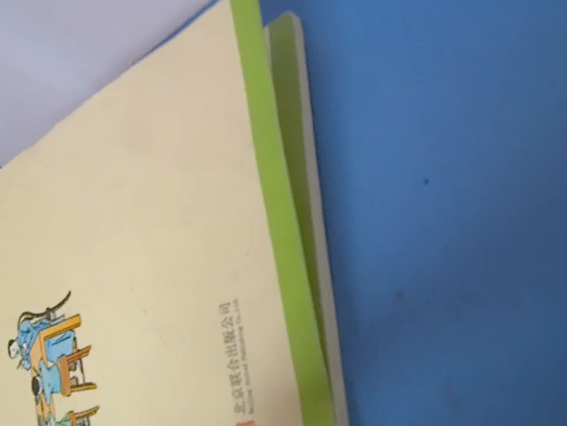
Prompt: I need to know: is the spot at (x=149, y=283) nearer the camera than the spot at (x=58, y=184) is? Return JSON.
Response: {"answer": true}

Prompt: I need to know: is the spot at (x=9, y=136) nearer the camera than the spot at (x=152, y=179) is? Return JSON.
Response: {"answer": false}

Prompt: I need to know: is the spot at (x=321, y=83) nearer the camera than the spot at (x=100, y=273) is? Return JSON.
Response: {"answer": true}

